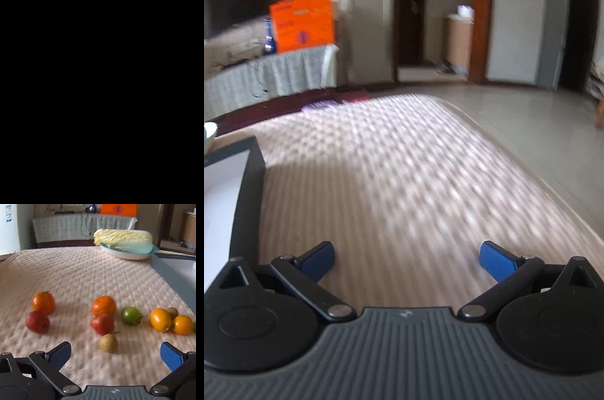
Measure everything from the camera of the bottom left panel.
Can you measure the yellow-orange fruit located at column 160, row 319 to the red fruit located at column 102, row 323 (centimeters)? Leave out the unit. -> 8.5
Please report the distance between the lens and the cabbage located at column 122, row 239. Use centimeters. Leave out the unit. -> 45.9
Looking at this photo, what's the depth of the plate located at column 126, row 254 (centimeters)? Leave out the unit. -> 42.9
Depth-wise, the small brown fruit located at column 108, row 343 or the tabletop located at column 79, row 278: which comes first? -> small brown fruit
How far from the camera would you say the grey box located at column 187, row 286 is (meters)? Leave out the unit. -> 0.295
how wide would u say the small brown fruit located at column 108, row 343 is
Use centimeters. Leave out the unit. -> 2.4
